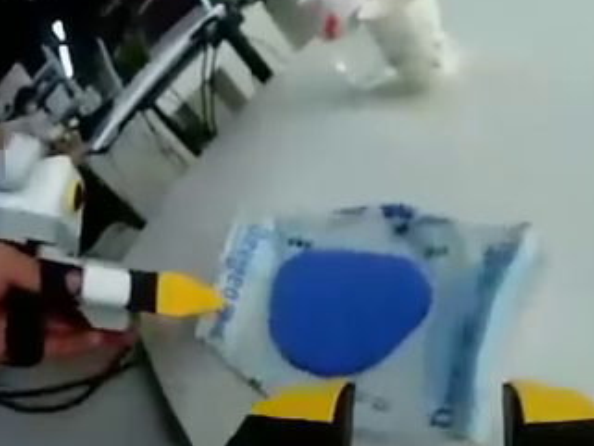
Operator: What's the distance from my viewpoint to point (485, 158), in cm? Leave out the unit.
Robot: 21.6
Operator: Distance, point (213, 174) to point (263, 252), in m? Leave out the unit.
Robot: 0.233
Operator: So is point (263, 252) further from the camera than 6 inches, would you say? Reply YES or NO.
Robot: YES
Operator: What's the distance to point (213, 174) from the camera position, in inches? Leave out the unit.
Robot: 18.9
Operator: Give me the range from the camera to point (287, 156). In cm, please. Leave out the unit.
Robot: 38.0
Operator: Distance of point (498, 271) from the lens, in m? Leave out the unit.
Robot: 0.157
